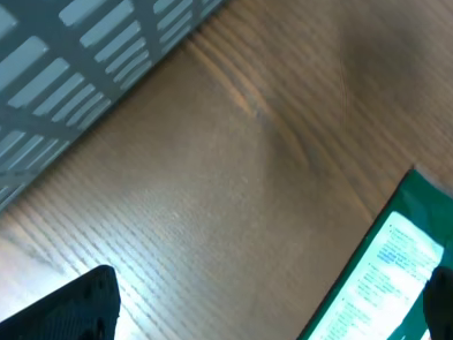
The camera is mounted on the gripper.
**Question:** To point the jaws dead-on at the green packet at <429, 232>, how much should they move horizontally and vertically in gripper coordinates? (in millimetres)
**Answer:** To line the gripper up with the green packet at <429, 232> in its own frame, it should move 129 millimetres to the right and 116 millimetres down.

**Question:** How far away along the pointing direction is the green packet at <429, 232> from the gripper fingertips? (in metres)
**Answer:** Ignoring sideways offset, the green packet at <429, 232> is ahead of the fingertips along the tool axis by 0.173 metres.

